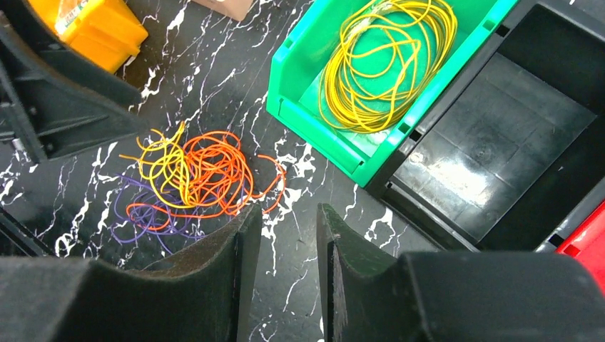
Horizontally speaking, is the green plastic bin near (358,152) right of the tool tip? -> Yes
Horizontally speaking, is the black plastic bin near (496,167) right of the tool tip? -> Yes
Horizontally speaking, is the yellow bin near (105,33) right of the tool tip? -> No
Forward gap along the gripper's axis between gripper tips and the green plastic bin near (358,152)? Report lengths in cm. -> 10.3 centimetres
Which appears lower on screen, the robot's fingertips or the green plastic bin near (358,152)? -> The robot's fingertips
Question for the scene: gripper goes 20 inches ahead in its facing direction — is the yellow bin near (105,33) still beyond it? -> No
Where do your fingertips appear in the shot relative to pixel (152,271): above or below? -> Above
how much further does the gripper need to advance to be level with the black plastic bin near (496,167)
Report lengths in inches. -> 3.8 inches
